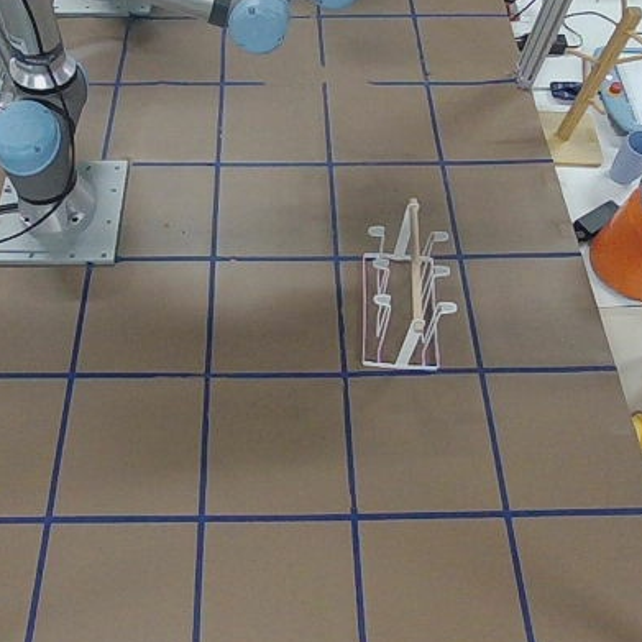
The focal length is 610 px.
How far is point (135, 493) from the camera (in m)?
0.96
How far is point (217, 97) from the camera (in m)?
1.40
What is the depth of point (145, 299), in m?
1.14
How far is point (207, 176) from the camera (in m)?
1.28
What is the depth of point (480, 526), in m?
0.93
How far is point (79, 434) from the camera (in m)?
1.01
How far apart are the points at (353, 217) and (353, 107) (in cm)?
31.1
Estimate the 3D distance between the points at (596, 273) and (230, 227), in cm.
74.5
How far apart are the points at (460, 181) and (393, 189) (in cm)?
14.3
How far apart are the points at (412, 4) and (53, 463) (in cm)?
136.9
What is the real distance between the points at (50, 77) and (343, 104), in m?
0.65
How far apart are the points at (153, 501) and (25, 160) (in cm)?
60.3
